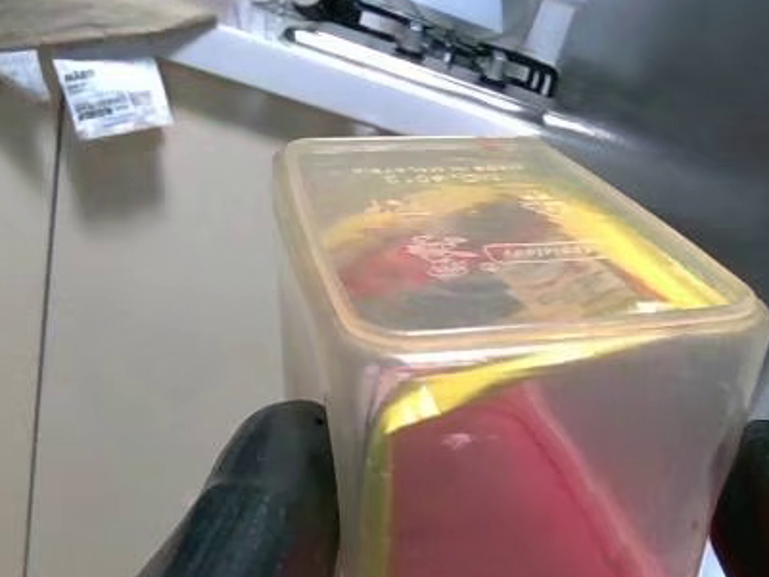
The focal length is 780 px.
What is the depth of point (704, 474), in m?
0.092
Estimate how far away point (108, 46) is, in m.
0.572
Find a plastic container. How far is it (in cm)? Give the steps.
Position in the image: (530, 359)
Edge pixels: (335, 456), (739, 432)
Size in the image = √((739 − 335)² + (456 − 432)²) = 405 px
Actual size ≈ 4.6 cm
Depth = focal length × actual size / size in the image = 780 × 4.6 / 405 = 8.9 cm
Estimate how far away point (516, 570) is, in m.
0.093
